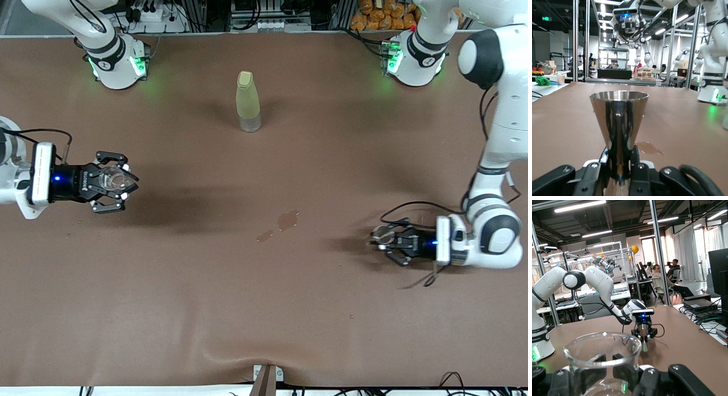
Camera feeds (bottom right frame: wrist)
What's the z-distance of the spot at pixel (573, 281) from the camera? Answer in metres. 0.83 m
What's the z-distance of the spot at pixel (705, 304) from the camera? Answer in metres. 1.29 m
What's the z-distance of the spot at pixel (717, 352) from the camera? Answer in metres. 0.73 m
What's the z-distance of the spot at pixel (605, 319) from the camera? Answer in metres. 1.54 m
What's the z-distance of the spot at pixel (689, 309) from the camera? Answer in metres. 1.31 m
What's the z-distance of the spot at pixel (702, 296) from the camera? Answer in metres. 1.50 m
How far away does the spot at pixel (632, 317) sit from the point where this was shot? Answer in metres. 0.94 m
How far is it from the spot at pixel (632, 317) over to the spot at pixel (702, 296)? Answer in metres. 0.88 m
